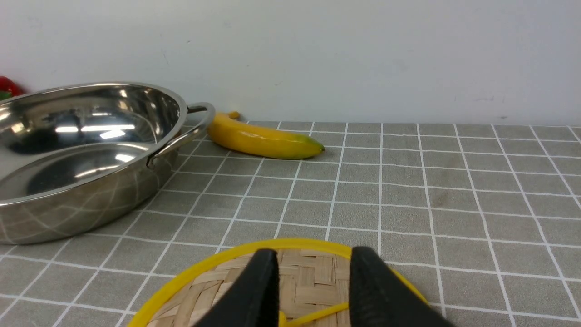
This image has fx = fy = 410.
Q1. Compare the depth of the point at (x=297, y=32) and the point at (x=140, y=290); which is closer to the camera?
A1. The point at (x=140, y=290), by the look of it.

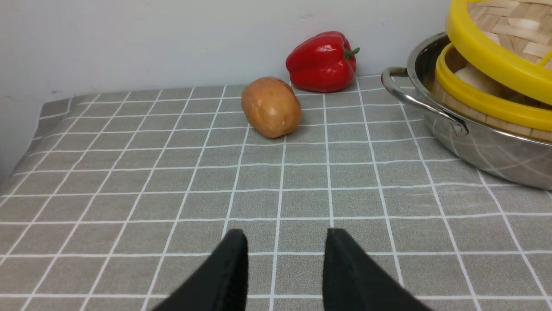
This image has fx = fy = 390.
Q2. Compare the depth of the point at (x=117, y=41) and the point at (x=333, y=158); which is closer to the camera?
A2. The point at (x=333, y=158), by the look of it.

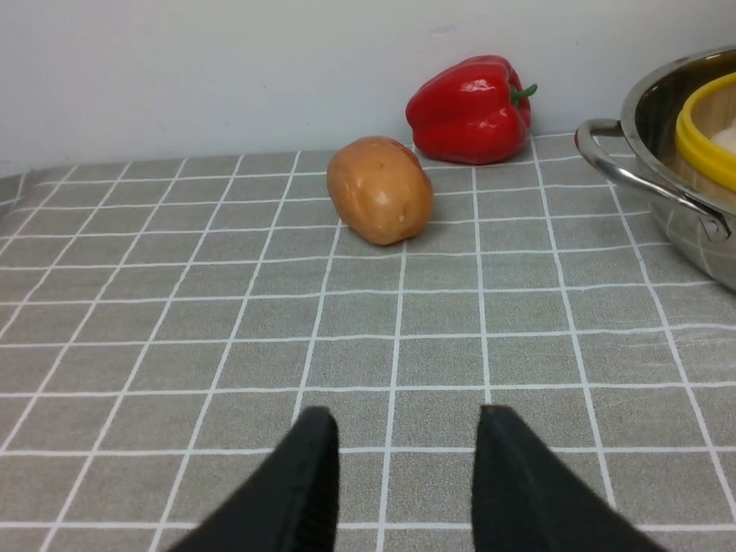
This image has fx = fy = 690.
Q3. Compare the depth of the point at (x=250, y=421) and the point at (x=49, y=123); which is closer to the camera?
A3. The point at (x=250, y=421), by the look of it.

